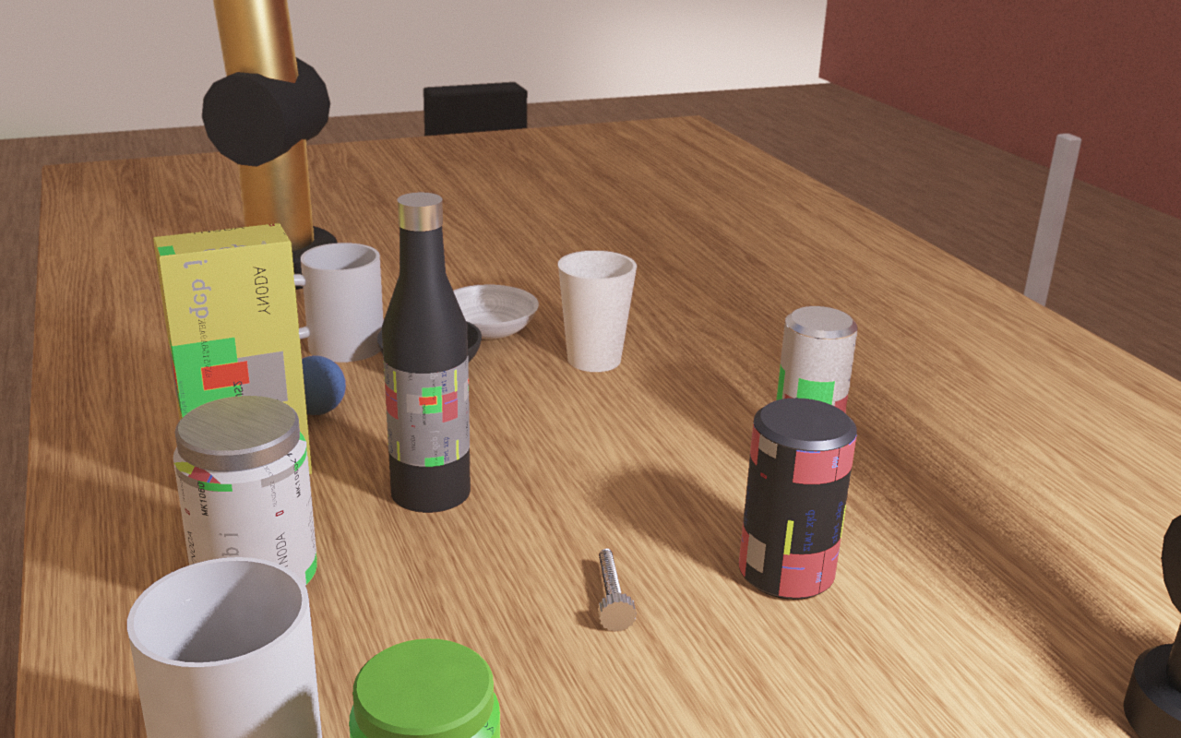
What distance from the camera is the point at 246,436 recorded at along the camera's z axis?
723mm

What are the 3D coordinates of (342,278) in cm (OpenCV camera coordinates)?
(-22.1, -8.1, 104.8)

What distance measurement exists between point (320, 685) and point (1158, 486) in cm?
65.8

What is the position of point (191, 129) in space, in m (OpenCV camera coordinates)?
(-1.685, -1.011, 4.970)

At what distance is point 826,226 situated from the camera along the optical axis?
1.458m

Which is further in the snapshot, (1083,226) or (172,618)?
(1083,226)

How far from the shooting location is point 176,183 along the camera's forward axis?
1537mm

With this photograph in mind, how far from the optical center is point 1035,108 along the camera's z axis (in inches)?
190.41

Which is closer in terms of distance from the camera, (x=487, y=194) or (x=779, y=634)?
(x=779, y=634)

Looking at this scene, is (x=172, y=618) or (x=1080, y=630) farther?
(x=1080, y=630)

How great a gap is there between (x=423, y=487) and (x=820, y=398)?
29.9 cm

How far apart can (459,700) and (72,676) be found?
0.985ft

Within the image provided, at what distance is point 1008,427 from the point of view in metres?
1.009

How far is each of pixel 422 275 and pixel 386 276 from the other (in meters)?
0.488

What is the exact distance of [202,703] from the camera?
0.555m

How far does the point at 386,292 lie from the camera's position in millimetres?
1232

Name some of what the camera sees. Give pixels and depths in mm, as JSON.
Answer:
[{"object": "ball", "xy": [322, 385], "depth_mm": 966}]

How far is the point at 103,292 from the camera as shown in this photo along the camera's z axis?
1211 millimetres
